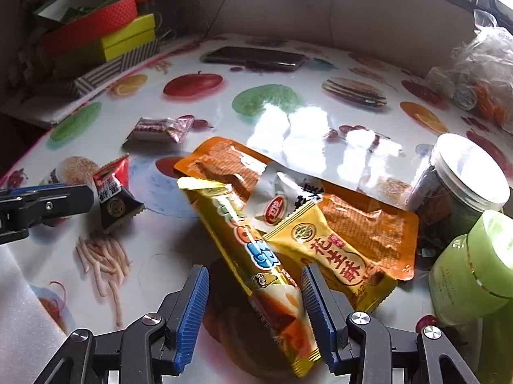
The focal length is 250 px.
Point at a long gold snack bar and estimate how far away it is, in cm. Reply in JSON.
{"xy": [273, 293], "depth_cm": 11.4}
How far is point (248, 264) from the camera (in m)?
0.124
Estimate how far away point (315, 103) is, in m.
0.270
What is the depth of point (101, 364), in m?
0.060
